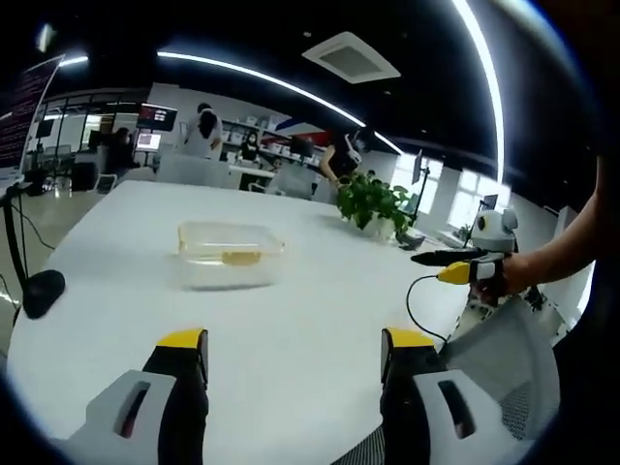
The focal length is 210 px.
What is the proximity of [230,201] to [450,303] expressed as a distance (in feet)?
3.00

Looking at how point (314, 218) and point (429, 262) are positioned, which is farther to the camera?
point (314, 218)

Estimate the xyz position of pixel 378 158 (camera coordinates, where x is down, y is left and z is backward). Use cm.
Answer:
(-245.6, -240.4, -599.3)

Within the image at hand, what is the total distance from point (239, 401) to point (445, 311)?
0.51m

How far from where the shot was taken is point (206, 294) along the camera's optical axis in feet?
0.92

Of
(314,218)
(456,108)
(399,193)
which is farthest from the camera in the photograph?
(456,108)

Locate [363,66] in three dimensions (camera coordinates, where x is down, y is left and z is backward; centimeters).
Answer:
(-212.5, -76.0, -186.0)

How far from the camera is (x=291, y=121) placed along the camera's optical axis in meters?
5.34

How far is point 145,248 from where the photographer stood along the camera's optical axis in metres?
0.32

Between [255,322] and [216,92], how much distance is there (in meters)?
5.71

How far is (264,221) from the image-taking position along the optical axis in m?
0.72

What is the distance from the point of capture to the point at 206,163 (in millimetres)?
1044

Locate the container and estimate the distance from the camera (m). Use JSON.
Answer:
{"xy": [231, 255], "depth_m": 0.286}

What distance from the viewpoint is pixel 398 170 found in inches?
215.61

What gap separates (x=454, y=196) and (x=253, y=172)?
5.10 m

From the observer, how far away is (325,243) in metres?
0.67

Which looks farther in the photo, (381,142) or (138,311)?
(381,142)

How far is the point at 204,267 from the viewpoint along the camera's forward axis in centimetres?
28.1
